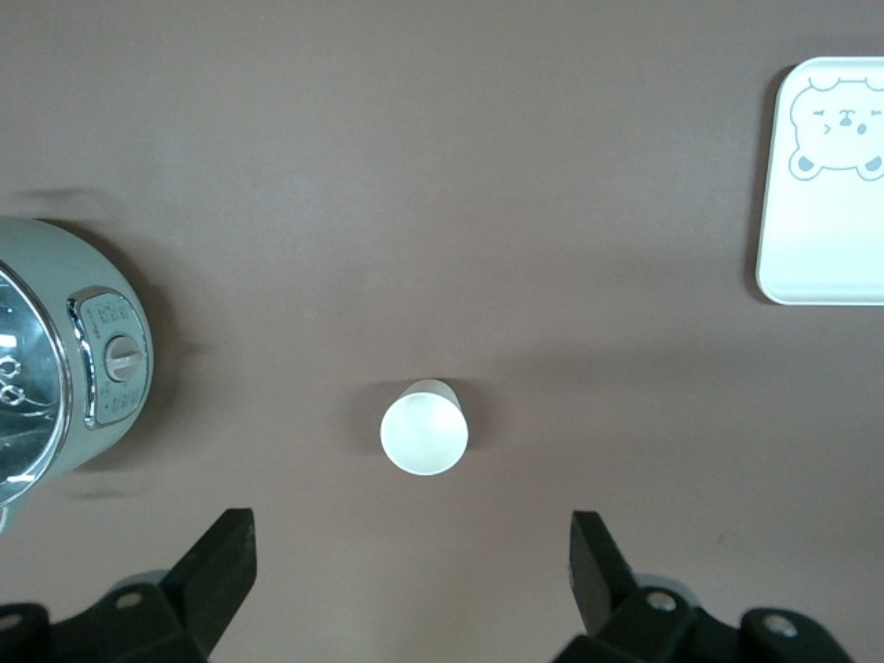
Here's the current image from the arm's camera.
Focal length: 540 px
> Distance from the end of the fingers to the cup near (424, 431), please.
~29.8 centimetres
